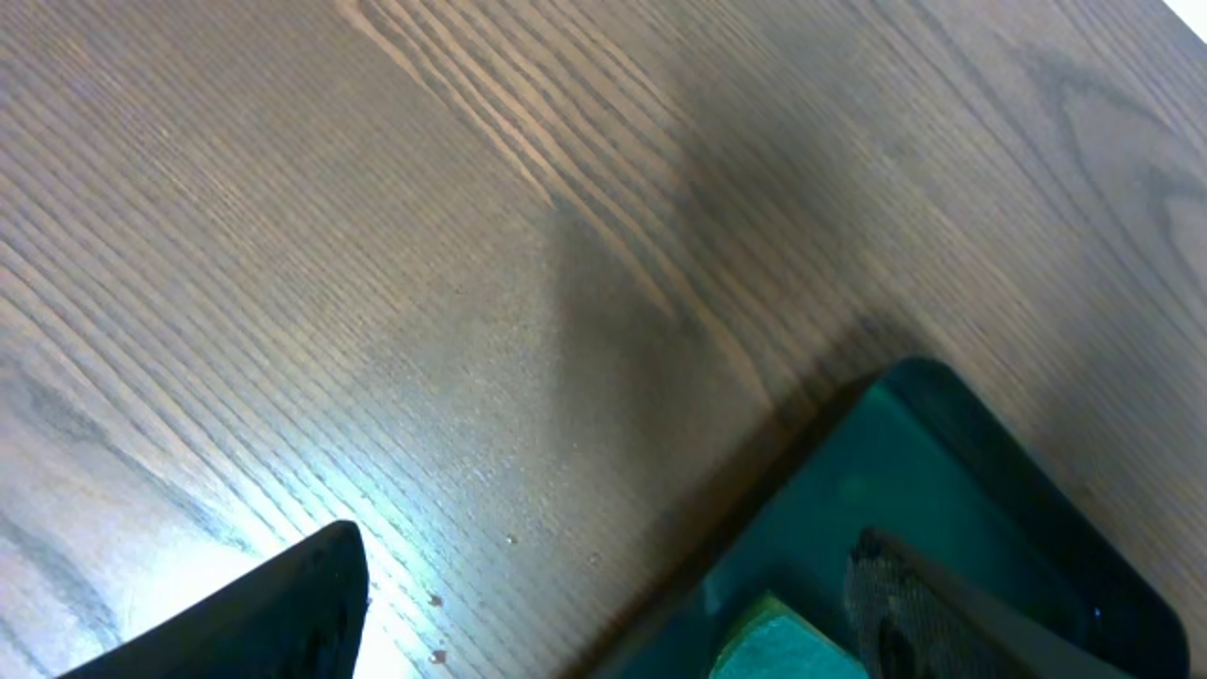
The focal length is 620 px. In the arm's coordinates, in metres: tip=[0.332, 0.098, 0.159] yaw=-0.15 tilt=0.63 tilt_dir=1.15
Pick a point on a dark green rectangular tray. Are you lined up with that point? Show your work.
Dark green rectangular tray: pixel (943, 470)
Where the gripper would land if it went straight down: (527, 478)
Offset right in the picture ~ 0.195 m
Offset up in the picture ~ 0.004 m
Picture right, in the arm's axes = (cos(yaw), sin(yaw)) = (cos(-0.15), sin(-0.15)) = (0.989, -0.149)
Picture up, in the arm's axes = (-sin(yaw), cos(yaw)) = (0.149, 0.989)
Move = offset right * picture right + offset up * picture up = 0.195 * (0.989, -0.149) + 0.004 * (0.149, 0.989) = (0.193, -0.025) m
Target = tip + move = (0.332, 0.098) + (0.193, -0.025) = (0.525, 0.073) m
Distance to move = sqrt(0.193**2 + (-0.025)**2) = 0.195 m
Lined up (within 0.02 m)? 0.195 >= 0.02, so no
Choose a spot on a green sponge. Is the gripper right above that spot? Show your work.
Green sponge: pixel (783, 647)
Where the gripper would land if it went straight down: (527, 478)
Offset right in the picture ~ 0.098 m
Offset up in the picture ~ -0.062 m
Picture right, in the arm's axes = (cos(yaw), sin(yaw)) = (cos(-0.15), sin(-0.15)) = (0.989, -0.149)
Picture up, in the arm's axes = (-sin(yaw), cos(yaw)) = (0.149, 0.989)
Move = offset right * picture right + offset up * picture up = 0.098 * (0.989, -0.149) + (-0.062) * (0.149, 0.989) = (0.088, -0.076) m
Target = tip + move = (0.332, 0.098) + (0.088, -0.076) = (0.420, 0.022) m
Distance to move = sqrt(0.088**2 + (-0.076)**2) = 0.116 m
Lined up (within 0.02 m)? 0.116 >= 0.02, so no
